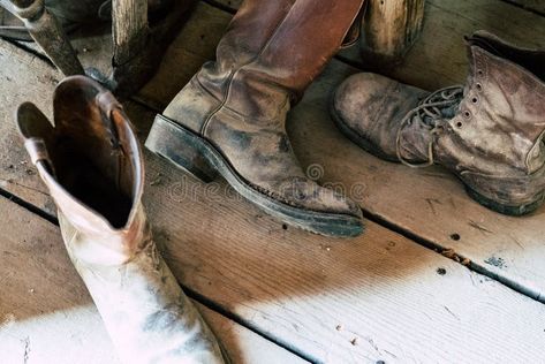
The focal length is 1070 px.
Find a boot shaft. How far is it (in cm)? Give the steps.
Pixel: (89, 168)
Edges: (61, 83), (119, 260)
Size in pixels = sqrt((119 - 61)^2 + (260 - 83)^2) = 186 px
Actual size ≈ 19.6 cm
Distance from the camera = focal length * actual size / size in pixels = 1070 * 19.6 / 186 = 112.8 cm
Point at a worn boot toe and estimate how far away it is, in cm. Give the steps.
Pixel: (373, 111)
Edges: (363, 73), (386, 159)
Size in pixels = sqrt((386 - 363)^2 + (159 - 73)^2) = 89 px
Actual size ≈ 10.9 cm
Distance from the camera = focal length * actual size / size in pixels = 1070 * 10.9 / 89 = 131.0 cm
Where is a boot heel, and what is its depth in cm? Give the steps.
Pixel: (179, 148)
Edges: (152, 126), (214, 177)
Size in pixels = sqrt((214 - 152)^2 + (177 - 126)^2) = 80 px
Actual size ≈ 9.3 cm
Distance from the camera = focal length * actual size / size in pixels = 1070 * 9.3 / 80 = 124.4 cm
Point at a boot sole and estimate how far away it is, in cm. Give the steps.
Pixel: (217, 164)
Edges: (150, 131), (355, 235)
Size in pixels = sqrt((355 - 150)^2 + (235 - 131)^2) = 230 px
Actual size ≈ 26.4 cm
Distance from the camera = focal length * actual size / size in pixels = 1070 * 26.4 / 230 = 122.8 cm
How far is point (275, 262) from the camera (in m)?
1.246
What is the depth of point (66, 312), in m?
1.201
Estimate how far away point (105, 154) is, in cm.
114.8
